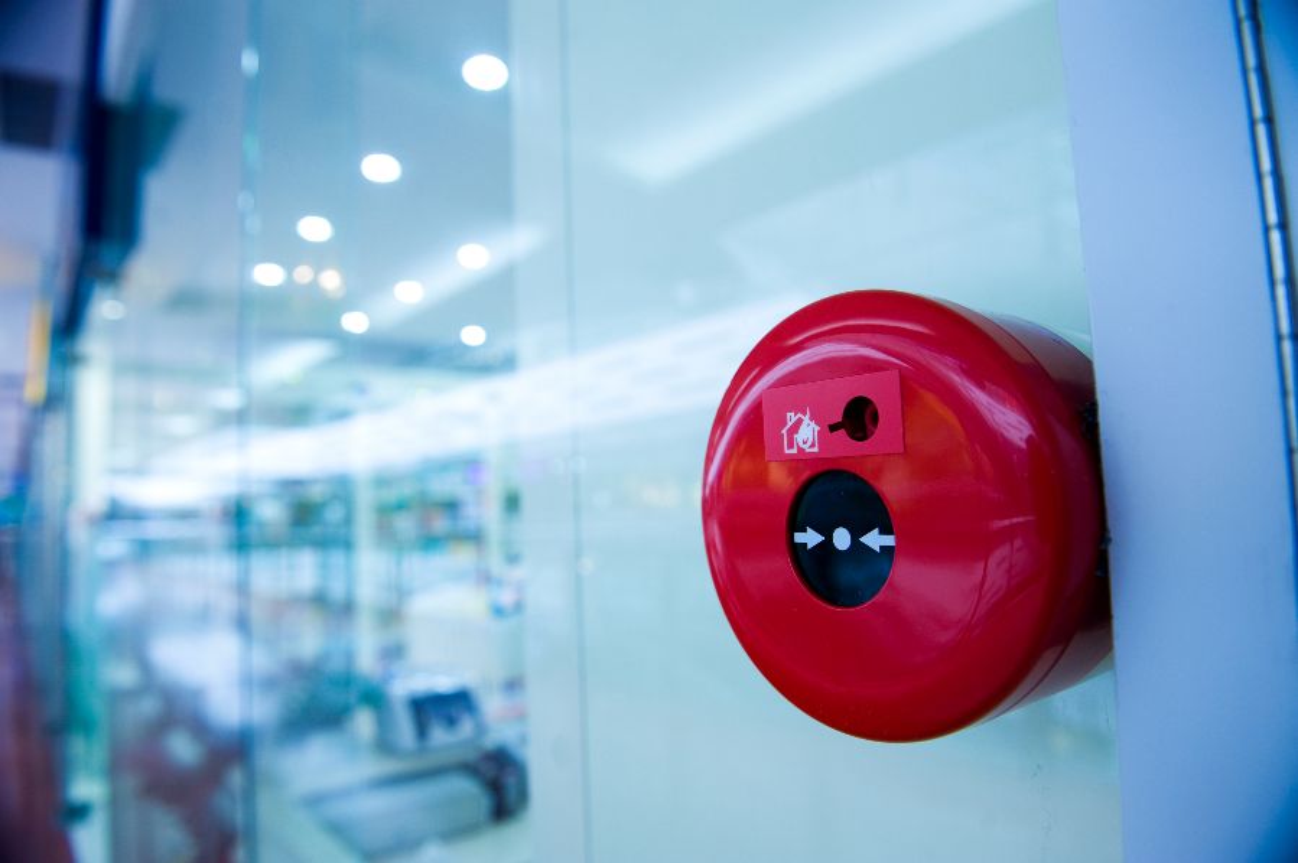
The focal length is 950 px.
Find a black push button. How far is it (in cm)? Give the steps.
Location: (841, 539)
Edges: (828, 471), (854, 606)
Apparent size = √((854 - 828)² + (606 - 471)²) = 137 px
Physical size ≈ 4.2 cm
Depth = focal length × physical size / apparent size = 950 × 4.2 / 137 = 29.1 cm
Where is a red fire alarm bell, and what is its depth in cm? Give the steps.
Location: (907, 513)
Edges: (859, 292), (955, 729)
Apparent size = √((955 - 859)² + (729 - 292)²) = 447 px
Physical size ≈ 12.8 cm
Depth = focal length × physical size / apparent size = 950 × 12.8 / 447 = 27.2 cm
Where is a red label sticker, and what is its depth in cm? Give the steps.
Location: (833, 417)
Edges: (764, 427), (900, 409)
Apparent size = √((900 - 764)² + (427 - 409)²) = 137 px
Physical size ≈ 4.1 cm
Depth = focal length × physical size / apparent size = 950 × 4.1 / 137 = 28.4 cm
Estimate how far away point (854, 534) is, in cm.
28.4
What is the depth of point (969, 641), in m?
0.253
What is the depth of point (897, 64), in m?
0.387
